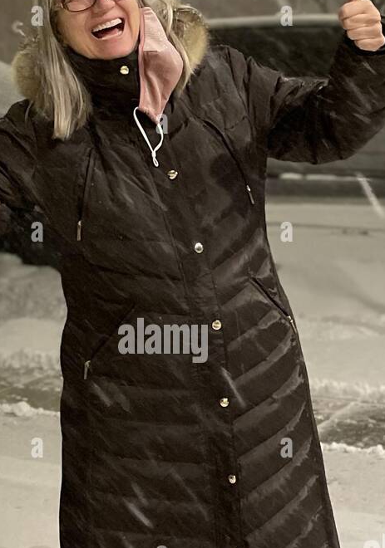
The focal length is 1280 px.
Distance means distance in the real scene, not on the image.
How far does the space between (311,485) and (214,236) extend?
61cm

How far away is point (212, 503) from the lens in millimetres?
2624

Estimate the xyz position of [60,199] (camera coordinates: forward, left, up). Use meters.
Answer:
(2.64, 0.27, 0.15)

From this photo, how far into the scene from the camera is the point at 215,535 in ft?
8.62

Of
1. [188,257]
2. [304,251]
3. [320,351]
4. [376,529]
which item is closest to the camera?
[188,257]

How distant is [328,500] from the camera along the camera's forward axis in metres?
2.83

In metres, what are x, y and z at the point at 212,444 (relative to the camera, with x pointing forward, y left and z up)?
(2.61, -0.04, -0.35)

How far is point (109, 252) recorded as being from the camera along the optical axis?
2611 mm

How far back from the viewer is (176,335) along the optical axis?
2602 millimetres

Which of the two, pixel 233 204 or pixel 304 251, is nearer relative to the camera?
pixel 233 204

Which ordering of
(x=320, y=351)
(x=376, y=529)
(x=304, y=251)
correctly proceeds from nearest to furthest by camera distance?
(x=376, y=529) → (x=320, y=351) → (x=304, y=251)

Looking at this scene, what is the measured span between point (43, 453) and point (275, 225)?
540 centimetres

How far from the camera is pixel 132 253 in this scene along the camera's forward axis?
260 centimetres

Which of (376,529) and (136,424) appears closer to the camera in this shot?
(136,424)

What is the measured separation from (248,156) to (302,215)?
863 centimetres

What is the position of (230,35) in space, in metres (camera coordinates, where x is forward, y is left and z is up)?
(10.80, -0.32, 1.98)

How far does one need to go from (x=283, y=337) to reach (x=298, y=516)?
392 millimetres

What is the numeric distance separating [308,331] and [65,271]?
180 inches

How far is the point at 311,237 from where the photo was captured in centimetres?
994

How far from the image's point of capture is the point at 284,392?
2.71 m

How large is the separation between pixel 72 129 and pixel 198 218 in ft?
1.03

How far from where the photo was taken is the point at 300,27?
1046 cm

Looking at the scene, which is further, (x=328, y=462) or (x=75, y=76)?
(x=328, y=462)
